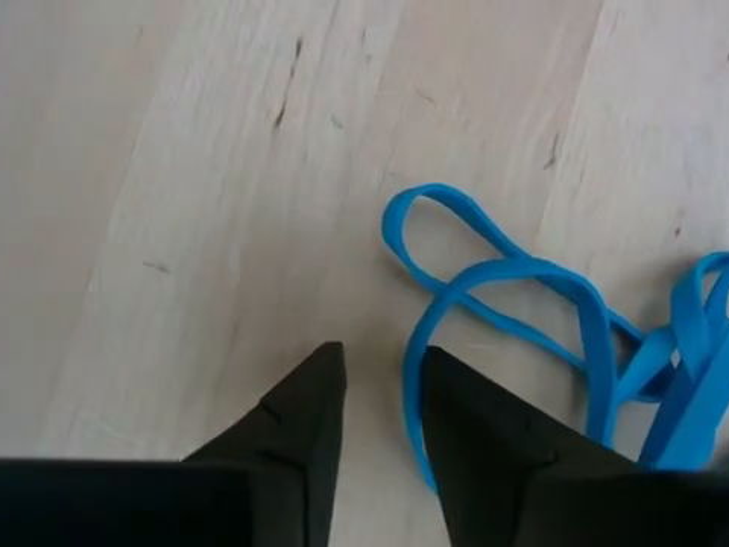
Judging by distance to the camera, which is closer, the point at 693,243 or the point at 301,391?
the point at 301,391

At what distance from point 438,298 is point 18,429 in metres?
0.079

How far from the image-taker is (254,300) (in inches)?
3.44

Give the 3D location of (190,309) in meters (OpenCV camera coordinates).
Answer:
(-0.031, 0.006, 0.085)

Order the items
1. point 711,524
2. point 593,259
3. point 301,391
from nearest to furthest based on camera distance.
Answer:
point 711,524 → point 301,391 → point 593,259

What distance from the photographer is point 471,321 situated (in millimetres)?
99

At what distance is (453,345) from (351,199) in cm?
3.5

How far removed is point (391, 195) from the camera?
0.305 ft

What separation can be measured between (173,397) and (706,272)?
0.361 ft

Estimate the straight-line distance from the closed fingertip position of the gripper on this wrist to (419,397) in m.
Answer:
0.015

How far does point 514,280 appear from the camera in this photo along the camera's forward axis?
0.327ft

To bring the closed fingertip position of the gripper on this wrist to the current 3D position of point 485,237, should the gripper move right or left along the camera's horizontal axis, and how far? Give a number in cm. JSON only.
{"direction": "right", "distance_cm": 2.1}

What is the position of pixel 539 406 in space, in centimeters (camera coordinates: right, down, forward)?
(3.6, 2.7, 10.3)

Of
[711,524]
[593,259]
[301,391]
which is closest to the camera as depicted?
[711,524]

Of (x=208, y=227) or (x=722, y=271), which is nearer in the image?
(x=208, y=227)

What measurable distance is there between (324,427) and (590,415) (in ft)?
0.203

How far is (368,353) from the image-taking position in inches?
3.65

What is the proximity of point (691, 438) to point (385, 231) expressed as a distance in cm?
7.6

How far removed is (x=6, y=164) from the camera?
0.077m

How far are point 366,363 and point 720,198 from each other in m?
0.083

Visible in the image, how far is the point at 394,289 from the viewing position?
0.093 meters

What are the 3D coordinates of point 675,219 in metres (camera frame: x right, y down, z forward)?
(0.064, -0.011, 0.107)

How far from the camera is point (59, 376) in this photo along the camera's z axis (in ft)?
0.266

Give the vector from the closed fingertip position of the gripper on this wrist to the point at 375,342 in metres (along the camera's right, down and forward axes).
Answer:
(0.000, -0.007, -0.017)

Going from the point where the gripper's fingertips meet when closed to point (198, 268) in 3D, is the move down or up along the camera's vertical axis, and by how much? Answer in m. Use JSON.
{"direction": "up", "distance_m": 0.021}

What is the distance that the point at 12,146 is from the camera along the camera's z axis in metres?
0.078

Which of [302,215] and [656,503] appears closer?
[656,503]
